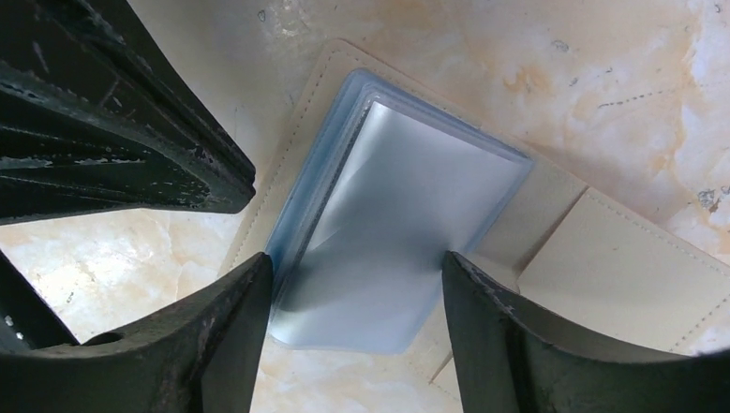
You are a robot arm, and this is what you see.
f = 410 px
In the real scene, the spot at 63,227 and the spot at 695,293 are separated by 10 in, point to point.
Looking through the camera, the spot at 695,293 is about 7 in away.
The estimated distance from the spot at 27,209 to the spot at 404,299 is 4 in.
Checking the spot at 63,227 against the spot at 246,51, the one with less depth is the spot at 246,51.
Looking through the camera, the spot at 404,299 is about 6 in away.
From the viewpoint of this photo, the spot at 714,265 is 6 in away.
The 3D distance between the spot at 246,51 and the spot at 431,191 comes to 3 in.
